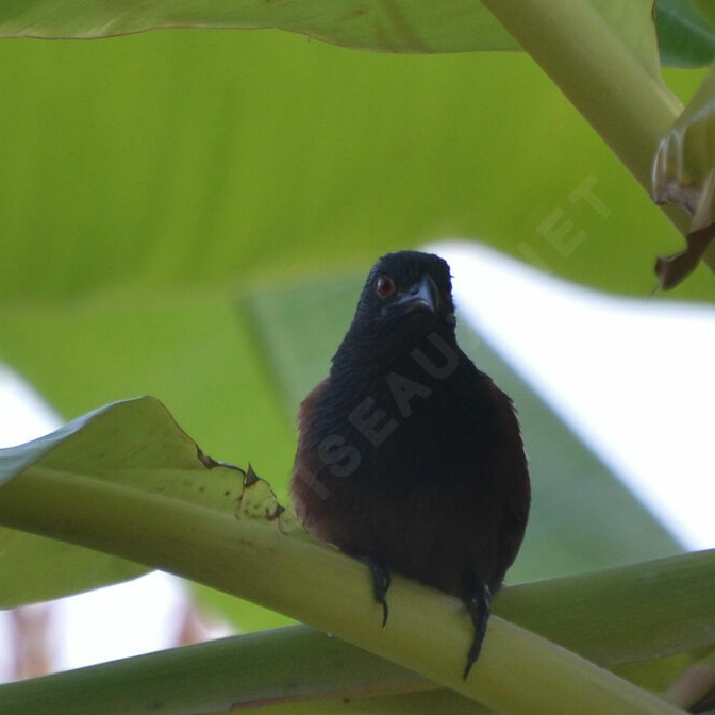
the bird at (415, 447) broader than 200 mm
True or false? false
